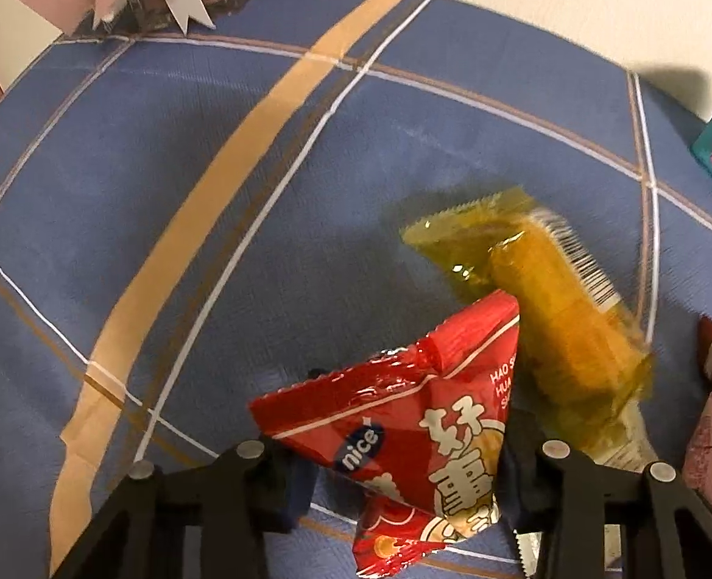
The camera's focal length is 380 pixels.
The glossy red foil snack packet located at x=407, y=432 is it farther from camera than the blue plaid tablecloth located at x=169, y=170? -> no
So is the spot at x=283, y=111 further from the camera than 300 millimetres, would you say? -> no
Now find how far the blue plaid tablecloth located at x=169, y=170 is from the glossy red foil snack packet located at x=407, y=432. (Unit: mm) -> 182
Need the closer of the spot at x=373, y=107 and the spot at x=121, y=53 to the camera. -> spot at x=373, y=107
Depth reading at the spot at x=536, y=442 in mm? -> 77
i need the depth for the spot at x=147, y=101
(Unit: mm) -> 205
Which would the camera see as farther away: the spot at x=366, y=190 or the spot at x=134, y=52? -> spot at x=134, y=52
